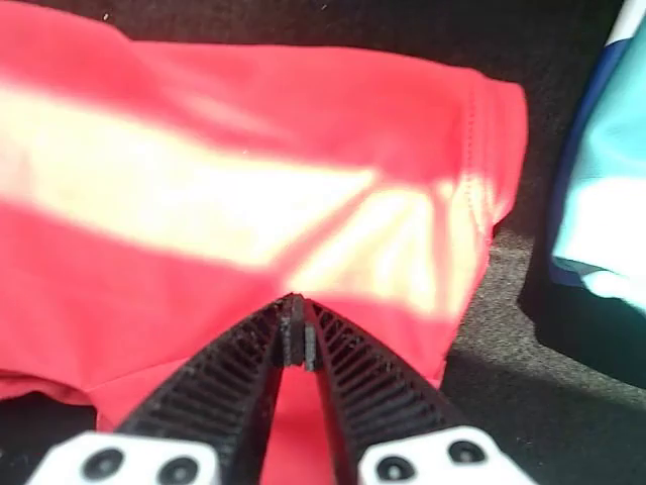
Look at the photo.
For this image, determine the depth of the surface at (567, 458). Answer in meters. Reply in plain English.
The camera is separated from the surface at (567, 458) by 0.209 m.

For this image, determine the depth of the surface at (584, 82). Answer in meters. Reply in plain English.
The camera is separated from the surface at (584, 82) by 0.202 m.

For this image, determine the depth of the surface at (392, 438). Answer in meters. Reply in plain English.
The camera is separated from the surface at (392, 438) by 0.082 m.

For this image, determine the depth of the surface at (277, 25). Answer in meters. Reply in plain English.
The camera is separated from the surface at (277, 25) by 0.199 m.

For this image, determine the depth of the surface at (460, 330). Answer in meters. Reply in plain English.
The camera is separated from the surface at (460, 330) by 0.207 m.

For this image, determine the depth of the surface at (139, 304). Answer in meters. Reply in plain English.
The camera is separated from the surface at (139, 304) by 0.185 m.

